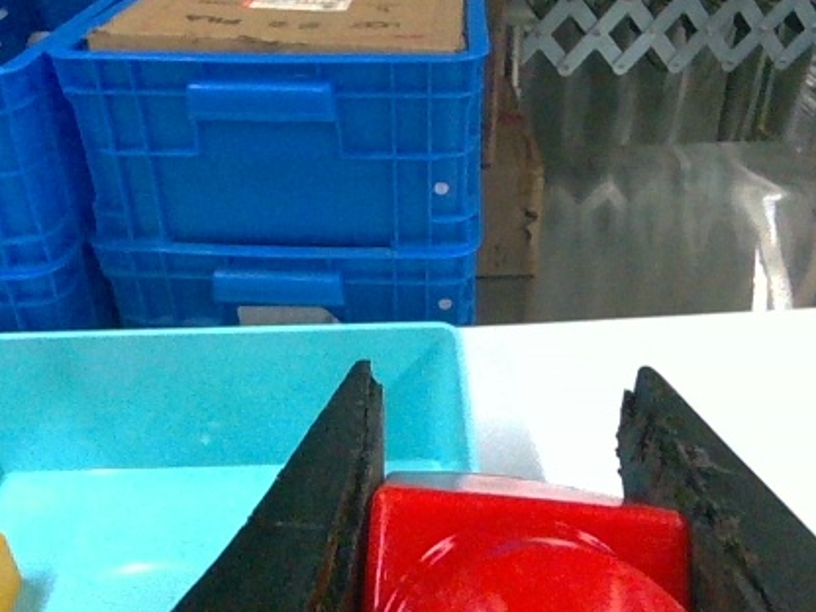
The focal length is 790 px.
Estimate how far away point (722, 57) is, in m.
1.513
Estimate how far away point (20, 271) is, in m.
0.593
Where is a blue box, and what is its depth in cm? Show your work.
Location: (320, 152)
Edge pixels: (83, 134), (481, 97)
Apparent span = √((481 − 83)² + (134 − 97)²) = 400 px
True span ≈ 30.0 cm
Distance from the camera = focal length × true span / apparent span = 790 × 30.0 / 400 = 59.2 cm
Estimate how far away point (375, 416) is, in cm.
8.7
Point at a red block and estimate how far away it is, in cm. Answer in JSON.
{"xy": [489, 569], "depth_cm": 6.8}
